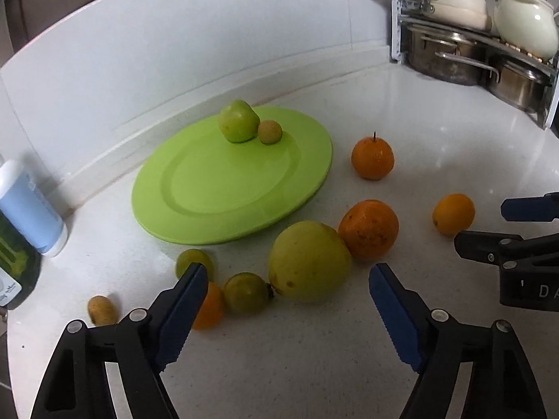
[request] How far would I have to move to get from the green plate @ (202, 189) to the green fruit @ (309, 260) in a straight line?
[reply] roughly 15.4 centimetres
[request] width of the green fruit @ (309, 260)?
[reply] roughly 4.6 centimetres
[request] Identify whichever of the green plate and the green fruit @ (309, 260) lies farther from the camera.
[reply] the green plate
